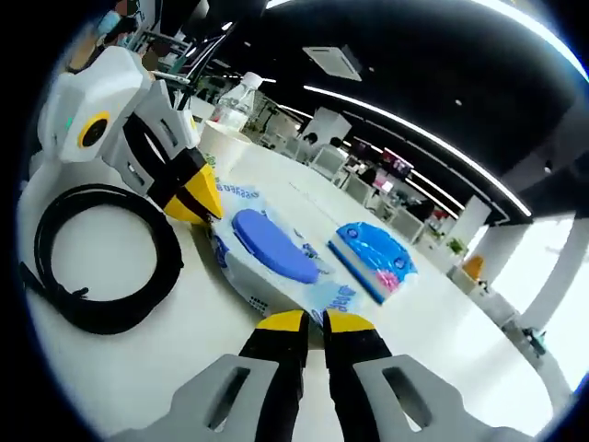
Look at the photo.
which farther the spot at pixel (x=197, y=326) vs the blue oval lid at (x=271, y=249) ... blue oval lid at (x=271, y=249)
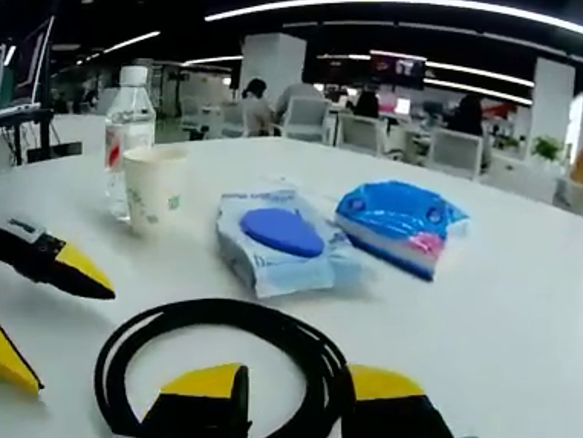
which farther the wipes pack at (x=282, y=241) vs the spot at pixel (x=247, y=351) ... wipes pack at (x=282, y=241)
